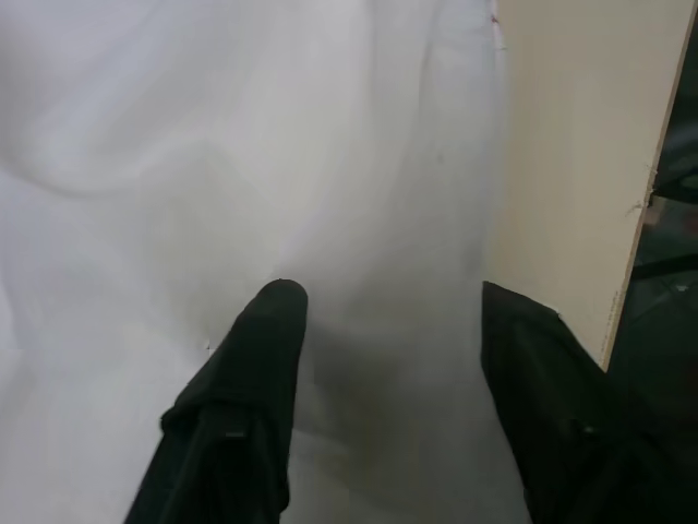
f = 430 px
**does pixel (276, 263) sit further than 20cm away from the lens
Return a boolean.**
False

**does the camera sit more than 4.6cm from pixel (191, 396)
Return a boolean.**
True

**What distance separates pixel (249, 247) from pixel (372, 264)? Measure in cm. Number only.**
3.0

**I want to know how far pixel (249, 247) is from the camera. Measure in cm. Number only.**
10.4

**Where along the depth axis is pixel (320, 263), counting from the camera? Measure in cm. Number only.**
10.1

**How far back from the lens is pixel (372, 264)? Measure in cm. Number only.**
9.8

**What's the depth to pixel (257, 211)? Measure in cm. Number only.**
10.5

